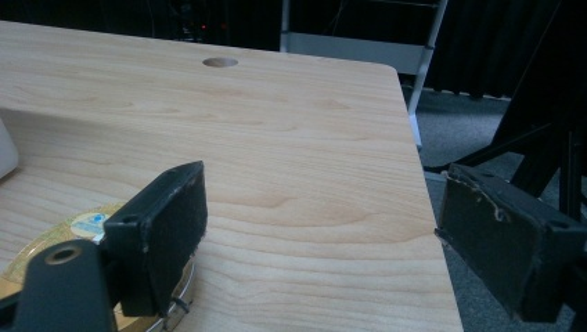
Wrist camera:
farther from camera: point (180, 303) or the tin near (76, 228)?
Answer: It would be the tin near (76, 228).
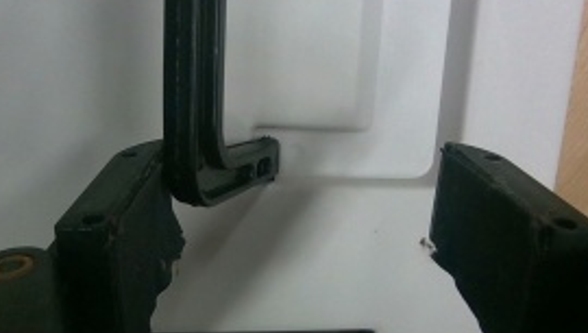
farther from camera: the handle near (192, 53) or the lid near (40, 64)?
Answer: It would be the lid.
